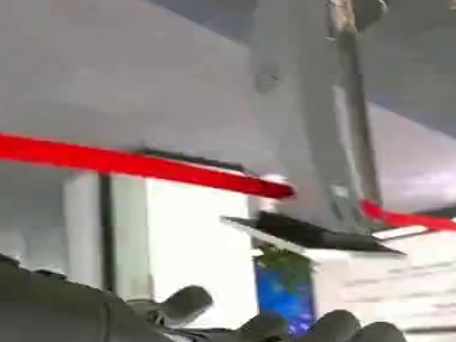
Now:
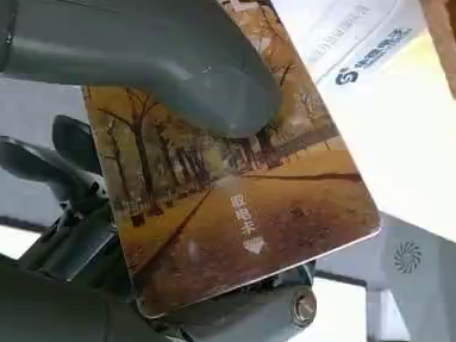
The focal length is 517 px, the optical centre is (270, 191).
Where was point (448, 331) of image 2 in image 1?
[307, 139]
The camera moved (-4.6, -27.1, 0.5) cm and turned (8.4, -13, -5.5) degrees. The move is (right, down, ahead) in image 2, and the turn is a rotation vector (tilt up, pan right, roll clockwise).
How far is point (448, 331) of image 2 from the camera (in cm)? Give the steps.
Match in image 1: (307, 139)
Lens distortion: small
With the camera's turn undone = (307, 139) rotated by (-8.4, 13, 5.5) degrees = (430, 224)
Disparity in y = 224 - 331 = -107 px
Pixels from centre = 224 - 191 = 33 px
Depth = (focal length · move down - pixels from centre · move ahead) / disparity = (517 · (-27.1) - 33 · 0.5) / (-107) = (-14010.7 - 16.5) / (-107) = -14027.2 / (-107) = 131.1 cm
